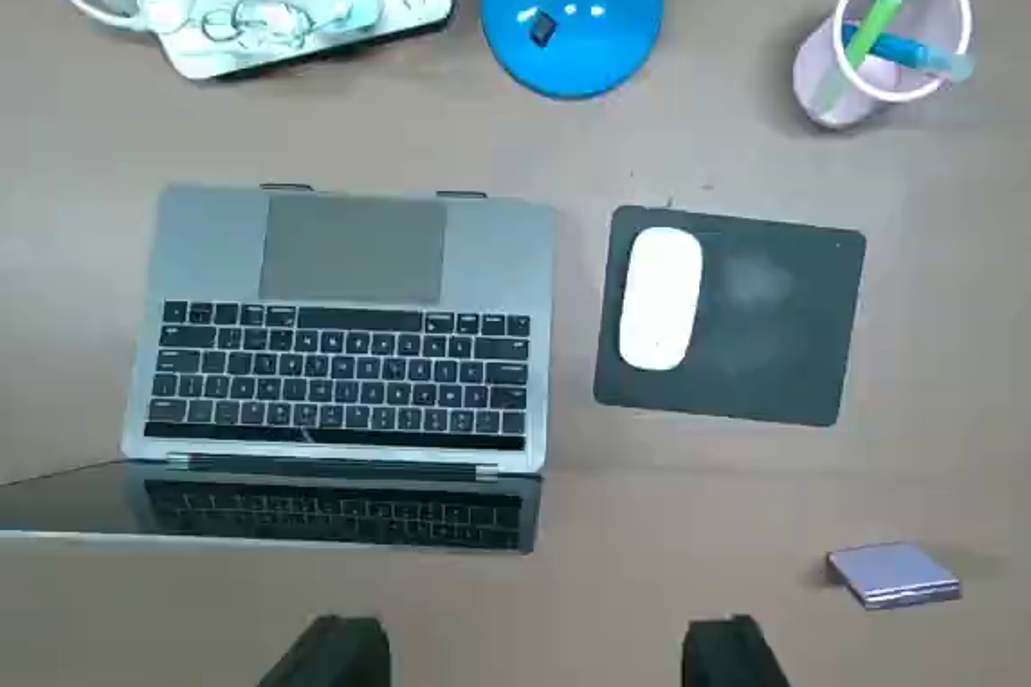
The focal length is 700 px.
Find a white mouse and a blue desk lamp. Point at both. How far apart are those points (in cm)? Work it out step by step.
White mouse: at (662, 282), depth ≈ 54.6 cm
Blue desk lamp: at (570, 36), depth ≈ 53.2 cm
Offset across the image ≈ 19.9 cm
Depth offset = 54.6 - 53.2 = 1.4 cm
Straight-line distance = sqrt(offset across the image^2 + depth offset^2) = sqrt(19.9^2 + 1.4^2) = 19.9 cm
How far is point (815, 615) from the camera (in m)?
0.621
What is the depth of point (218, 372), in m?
0.509
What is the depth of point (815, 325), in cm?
57.7
